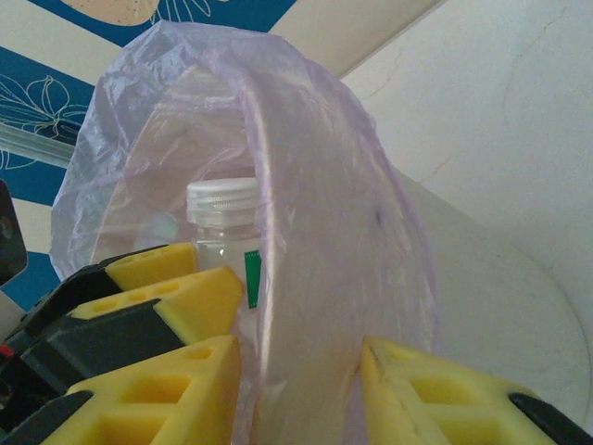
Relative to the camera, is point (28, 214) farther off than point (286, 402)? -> Yes.
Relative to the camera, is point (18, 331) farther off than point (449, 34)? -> No.
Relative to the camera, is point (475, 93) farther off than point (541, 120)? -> Yes.
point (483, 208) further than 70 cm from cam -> No.
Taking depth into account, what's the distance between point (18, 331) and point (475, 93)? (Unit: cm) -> 43.1 cm.
